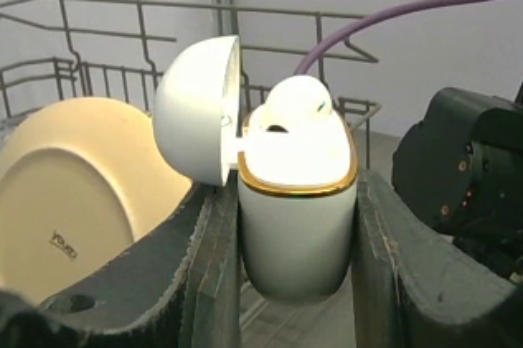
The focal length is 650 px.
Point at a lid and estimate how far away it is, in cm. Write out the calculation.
Position in the image: (198, 93)
Endpoints: (192, 178), (198, 43)
Apparent size = sqrt((198 - 192)^2 + (178 - 43)^2) = 135 px
Physical size: about 2.6 cm
Depth = focal length * physical size / apparent size = 650 * 2.6 / 135 = 12.5 cm
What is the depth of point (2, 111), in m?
0.753
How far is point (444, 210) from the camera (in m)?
0.290
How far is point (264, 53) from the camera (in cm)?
104.9
